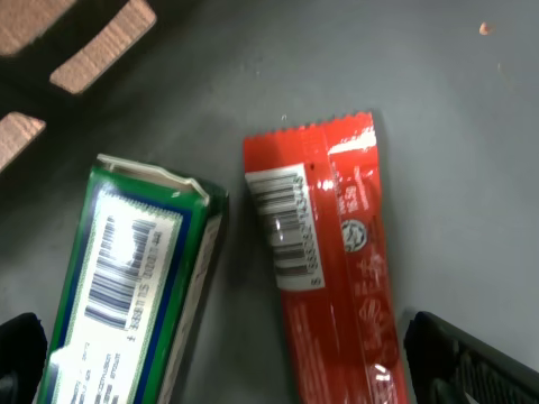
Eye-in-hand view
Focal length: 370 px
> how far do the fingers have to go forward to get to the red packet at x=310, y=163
20 mm
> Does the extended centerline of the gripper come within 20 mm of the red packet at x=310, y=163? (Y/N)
N
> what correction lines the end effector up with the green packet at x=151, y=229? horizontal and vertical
15 mm left and 34 mm up
